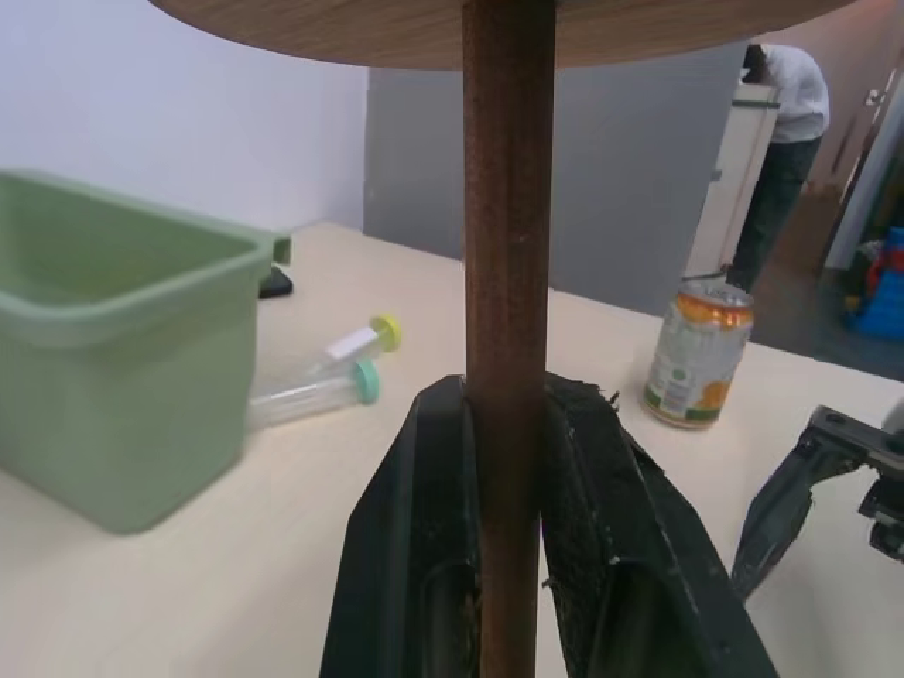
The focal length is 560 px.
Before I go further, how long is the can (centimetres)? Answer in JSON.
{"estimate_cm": 11.0}
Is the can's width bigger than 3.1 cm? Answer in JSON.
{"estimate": true}
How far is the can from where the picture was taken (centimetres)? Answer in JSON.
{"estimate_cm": 38.3}
